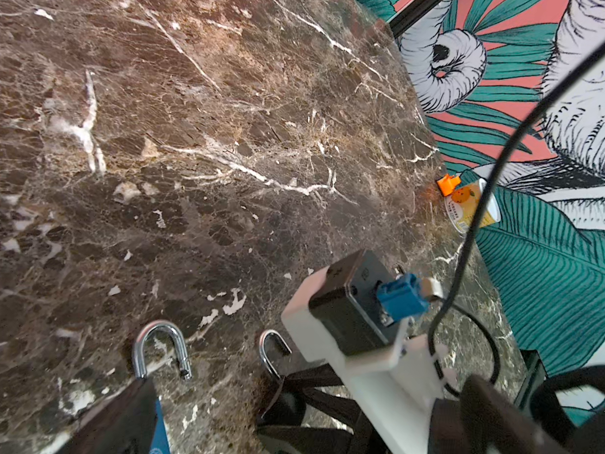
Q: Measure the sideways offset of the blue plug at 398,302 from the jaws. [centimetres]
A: right 3.9
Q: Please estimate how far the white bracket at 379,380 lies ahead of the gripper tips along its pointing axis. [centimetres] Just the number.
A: 3.4
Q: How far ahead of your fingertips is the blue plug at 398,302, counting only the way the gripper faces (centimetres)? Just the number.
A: 4.1
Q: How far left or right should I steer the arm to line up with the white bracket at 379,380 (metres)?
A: right 0.033
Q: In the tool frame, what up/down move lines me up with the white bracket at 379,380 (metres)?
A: down 0.039
